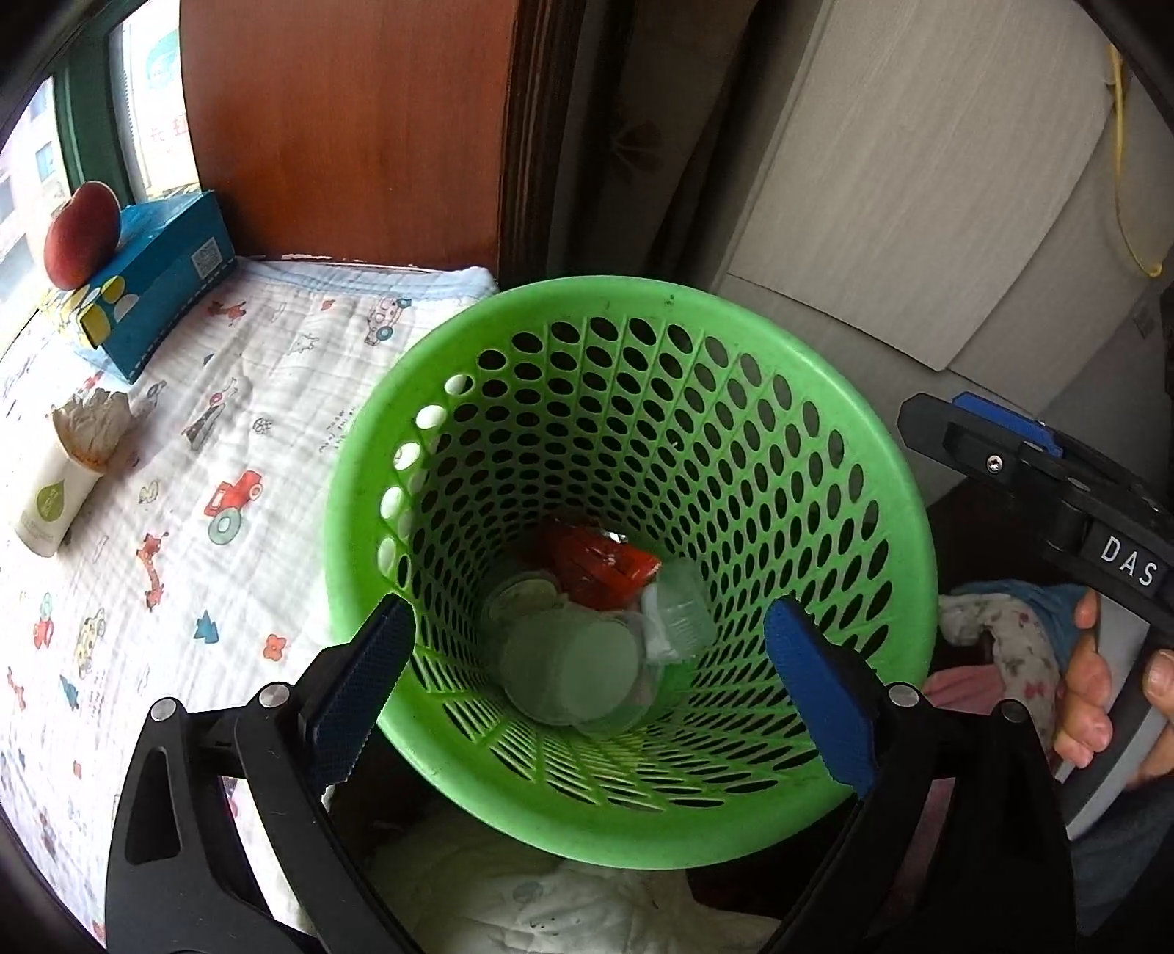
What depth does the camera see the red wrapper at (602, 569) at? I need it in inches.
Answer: 13.7 inches
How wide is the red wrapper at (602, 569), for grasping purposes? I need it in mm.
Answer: 60 millimeters
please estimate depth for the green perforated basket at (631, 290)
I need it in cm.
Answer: 23.4 centimeters
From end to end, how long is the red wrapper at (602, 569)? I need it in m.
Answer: 0.094 meters
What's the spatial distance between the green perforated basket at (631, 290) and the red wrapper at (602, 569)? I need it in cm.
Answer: 20.8 centimeters
